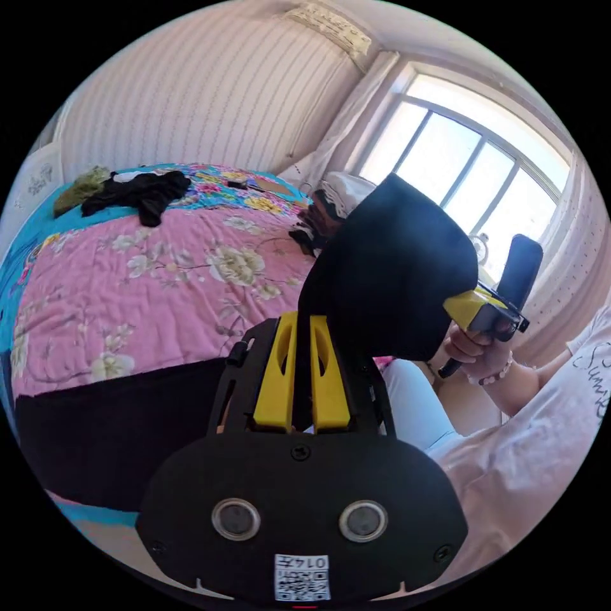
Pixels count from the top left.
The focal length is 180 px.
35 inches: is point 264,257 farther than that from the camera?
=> No.
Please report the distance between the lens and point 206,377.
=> 11.7 inches.
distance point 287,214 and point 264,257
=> The distance is about 24.4 inches.
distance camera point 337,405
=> Looks like 2.6 inches.
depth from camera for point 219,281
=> About 19.3 inches.
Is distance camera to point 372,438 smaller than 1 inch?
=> No.
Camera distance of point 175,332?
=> It's about 13.1 inches away.
